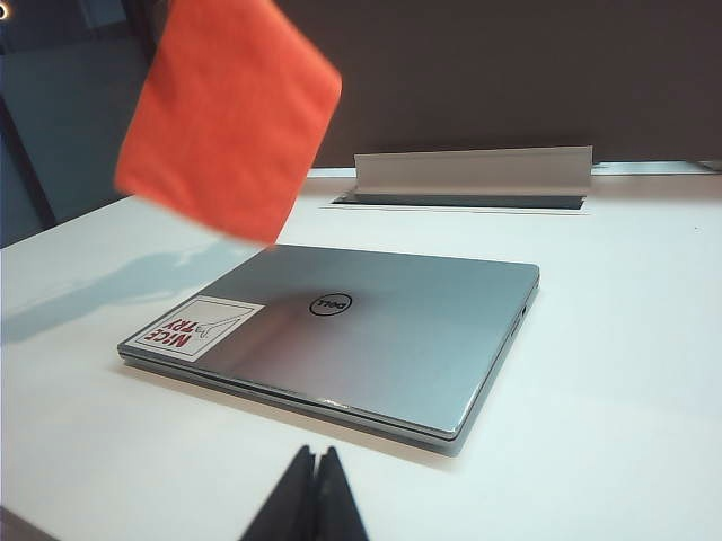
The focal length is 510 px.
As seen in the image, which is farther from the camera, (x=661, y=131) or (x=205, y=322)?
(x=661, y=131)

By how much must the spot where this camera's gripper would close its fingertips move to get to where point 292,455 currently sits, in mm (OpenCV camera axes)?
(-39, 83, 234)

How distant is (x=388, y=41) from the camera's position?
2.540 ft

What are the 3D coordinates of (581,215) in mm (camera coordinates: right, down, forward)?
(255, -63, 614)

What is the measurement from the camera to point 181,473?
12.99 inches

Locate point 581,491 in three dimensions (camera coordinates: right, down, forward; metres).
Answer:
(0.114, 0.119, 0.276)

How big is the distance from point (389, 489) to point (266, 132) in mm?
302

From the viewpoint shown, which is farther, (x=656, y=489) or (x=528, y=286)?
(x=528, y=286)

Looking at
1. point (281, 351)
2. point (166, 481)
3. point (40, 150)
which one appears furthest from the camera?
point (40, 150)

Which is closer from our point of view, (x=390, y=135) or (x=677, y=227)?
(x=677, y=227)

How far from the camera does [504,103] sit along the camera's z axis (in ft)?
2.44

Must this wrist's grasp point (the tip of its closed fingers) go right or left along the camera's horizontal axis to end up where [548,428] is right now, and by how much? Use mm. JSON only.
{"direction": "right", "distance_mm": 121}

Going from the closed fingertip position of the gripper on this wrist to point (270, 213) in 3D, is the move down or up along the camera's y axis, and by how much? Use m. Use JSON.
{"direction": "up", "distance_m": 0.087}

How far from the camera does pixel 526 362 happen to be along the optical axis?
380mm

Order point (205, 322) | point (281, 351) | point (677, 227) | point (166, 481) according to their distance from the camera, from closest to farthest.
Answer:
point (166, 481) < point (281, 351) < point (205, 322) < point (677, 227)

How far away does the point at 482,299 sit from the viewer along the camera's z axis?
433 millimetres

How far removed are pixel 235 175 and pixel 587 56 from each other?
492 millimetres

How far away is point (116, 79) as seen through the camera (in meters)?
2.45

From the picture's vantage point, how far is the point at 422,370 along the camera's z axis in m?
0.36

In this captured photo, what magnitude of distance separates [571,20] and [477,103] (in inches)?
6.26

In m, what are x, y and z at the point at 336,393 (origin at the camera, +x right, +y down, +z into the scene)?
(-0.021, 0.086, 0.351)

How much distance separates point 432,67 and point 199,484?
2.139 ft

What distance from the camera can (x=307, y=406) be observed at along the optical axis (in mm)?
355

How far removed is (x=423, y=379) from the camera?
350 mm

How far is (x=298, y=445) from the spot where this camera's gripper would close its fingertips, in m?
0.26

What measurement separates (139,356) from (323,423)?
7.40 inches

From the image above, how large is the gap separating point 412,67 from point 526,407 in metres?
0.59
